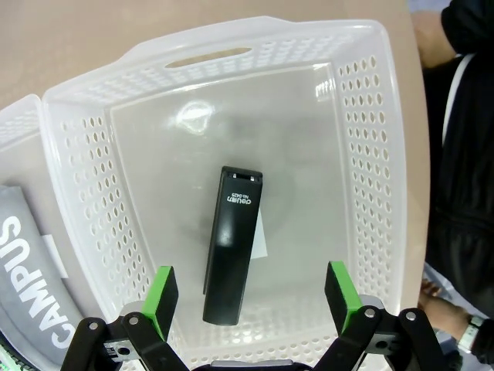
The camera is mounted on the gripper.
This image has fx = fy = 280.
(1) Quick check: width of the stapler at (232, 246) (metres)?
Solution: 0.029m.
(2) The stapler at (232, 246) is how far from the camera (metres)?
Solution: 0.196m.
